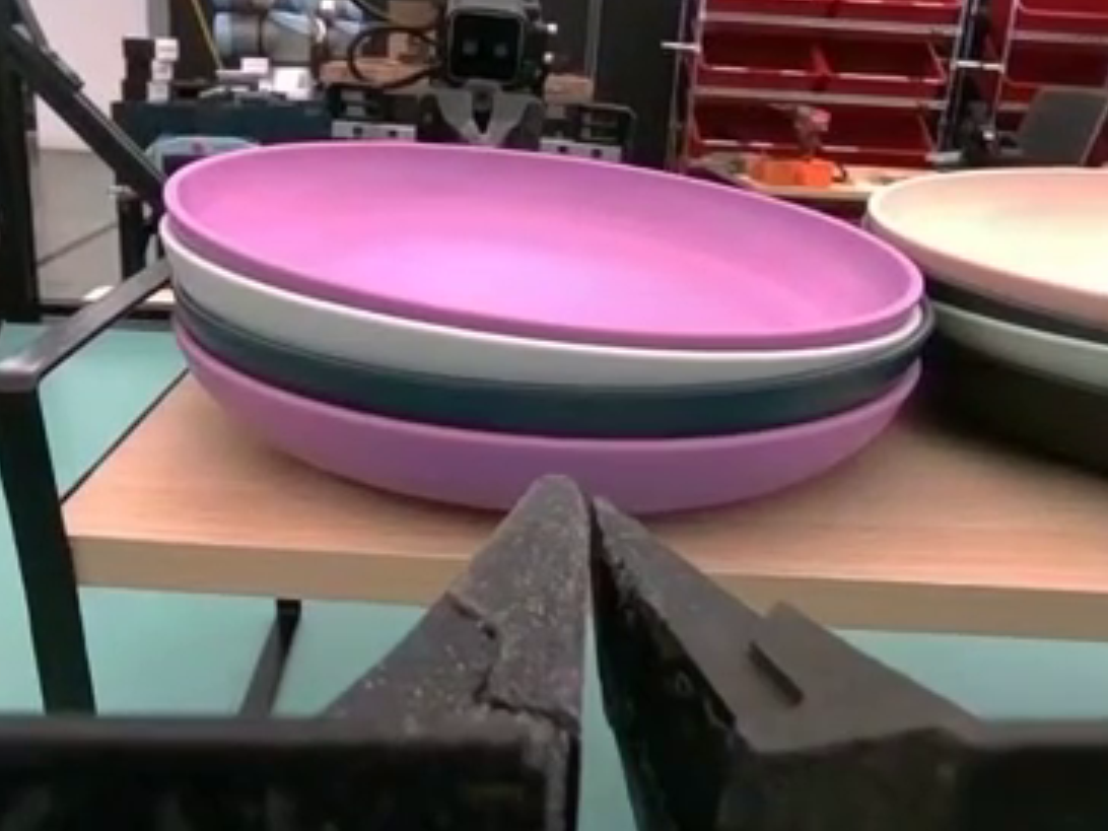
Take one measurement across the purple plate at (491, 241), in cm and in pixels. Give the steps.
Actual span ~ 17.9 cm
Edges: (169, 207), (920, 286)
Span in the image = sqrt((920 - 169)**2 + (286 - 207)**2) = 755 px
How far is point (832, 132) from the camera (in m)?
3.652
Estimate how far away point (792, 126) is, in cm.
360.9
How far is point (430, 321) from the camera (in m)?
0.175
